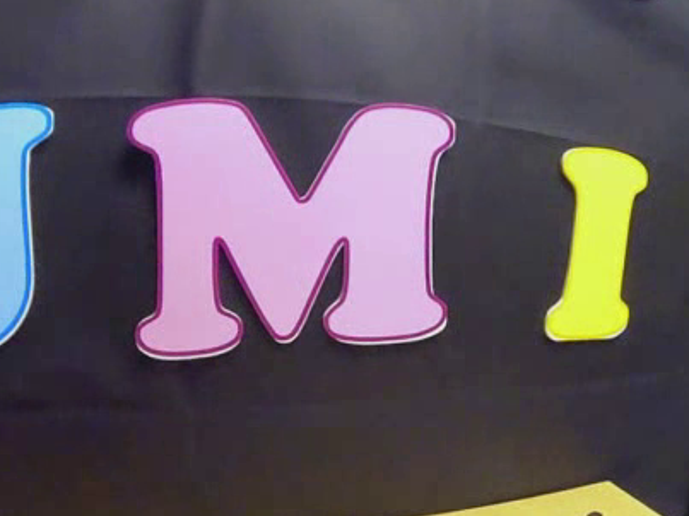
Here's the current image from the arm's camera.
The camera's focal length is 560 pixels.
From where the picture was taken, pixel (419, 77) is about 62cm away.
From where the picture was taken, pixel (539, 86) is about 66cm away.
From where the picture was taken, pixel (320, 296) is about 63cm away.
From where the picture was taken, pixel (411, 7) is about 62cm away.
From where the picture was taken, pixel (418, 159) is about 62cm away.
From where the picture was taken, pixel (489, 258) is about 67cm away.
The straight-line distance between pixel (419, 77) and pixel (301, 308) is 34cm.
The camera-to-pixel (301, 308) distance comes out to 61cm.
